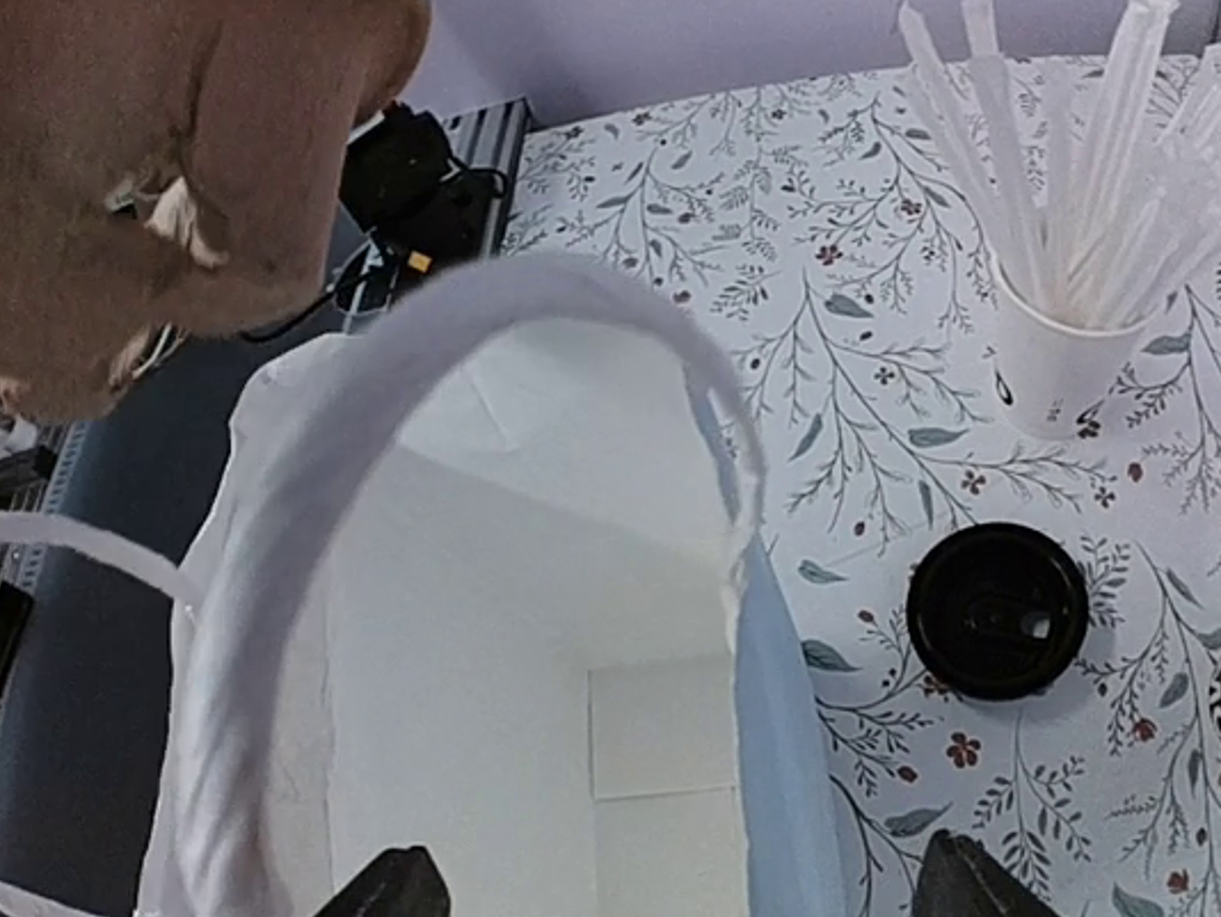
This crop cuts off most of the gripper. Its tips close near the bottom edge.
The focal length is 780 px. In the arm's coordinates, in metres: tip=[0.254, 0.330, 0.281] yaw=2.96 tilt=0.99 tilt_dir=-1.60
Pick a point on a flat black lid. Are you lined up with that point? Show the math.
Flat black lid: at (998, 609)
Going straight down, the gripper lands at: (806, 891)
Offset right in the image ≈ 0.107 m
Offset up in the image ≈ 0.126 m
Image right, in the arm's axes = (cos(yaw), sin(yaw)) = (cos(2.96), sin(2.96)) = (-0.984, 0.181)
Image up, in the arm's axes = (-sin(yaw), cos(yaw)) = (-0.181, -0.984)
Move = offset right · image right + offset up · image up = 0.107 · (-0.984, 0.181) + 0.126 · (-0.181, -0.984) = (-0.128, -0.105) m
Target = tip + move = (0.254, 0.330) + (-0.128, -0.105) = (0.126, 0.225) m
Distance to move = √((-0.128)² + (-0.105)²) = 0.166 m
Lined up (within 0.02 m)? 0.166 ≥ 0.02, so no
